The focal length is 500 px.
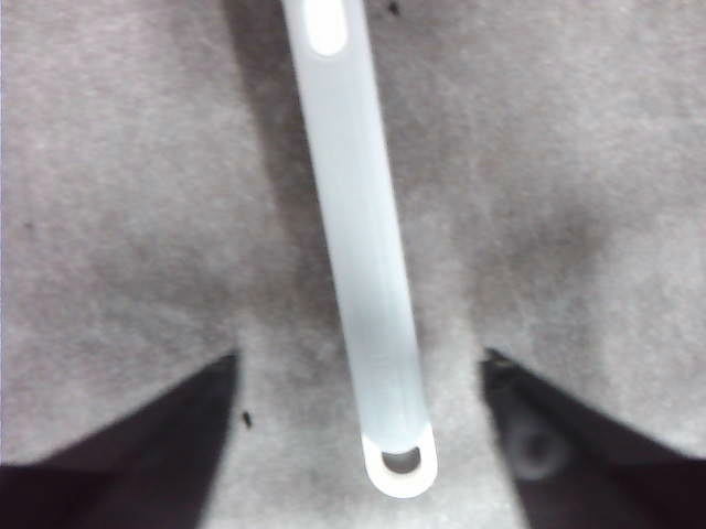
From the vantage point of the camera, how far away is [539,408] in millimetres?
97

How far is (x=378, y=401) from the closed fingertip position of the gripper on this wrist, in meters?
0.010

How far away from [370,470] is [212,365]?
0.054 metres

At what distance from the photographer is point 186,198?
0.139 m

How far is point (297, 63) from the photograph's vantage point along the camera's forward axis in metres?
0.122

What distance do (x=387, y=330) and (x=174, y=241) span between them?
0.064 metres

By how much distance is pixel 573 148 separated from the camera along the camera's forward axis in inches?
5.59

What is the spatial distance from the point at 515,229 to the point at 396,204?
34 millimetres

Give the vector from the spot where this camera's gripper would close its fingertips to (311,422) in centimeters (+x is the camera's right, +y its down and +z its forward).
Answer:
(-1.4, 1.7, 0.7)

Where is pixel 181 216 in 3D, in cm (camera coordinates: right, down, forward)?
(-5.0, -1.4, 13.9)

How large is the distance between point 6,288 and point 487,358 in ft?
0.426

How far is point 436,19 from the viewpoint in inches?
5.54

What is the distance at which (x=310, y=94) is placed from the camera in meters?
0.122

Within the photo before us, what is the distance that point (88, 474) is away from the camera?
2.78 inches

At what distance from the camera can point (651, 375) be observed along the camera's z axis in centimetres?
14.3

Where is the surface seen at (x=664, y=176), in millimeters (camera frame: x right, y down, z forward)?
(86, -25, 143)

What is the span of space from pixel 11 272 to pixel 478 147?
13.3 cm

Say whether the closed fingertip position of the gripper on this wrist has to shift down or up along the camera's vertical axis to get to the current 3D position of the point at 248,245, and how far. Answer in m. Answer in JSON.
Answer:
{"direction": "up", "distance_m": 0.033}

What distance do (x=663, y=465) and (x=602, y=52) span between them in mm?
118

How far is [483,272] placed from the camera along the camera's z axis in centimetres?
14.1

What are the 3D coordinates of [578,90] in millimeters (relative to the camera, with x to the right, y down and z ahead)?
(61, -49, 142)

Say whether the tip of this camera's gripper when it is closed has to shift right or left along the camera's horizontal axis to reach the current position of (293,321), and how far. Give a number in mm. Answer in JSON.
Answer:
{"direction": "left", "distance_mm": 19}
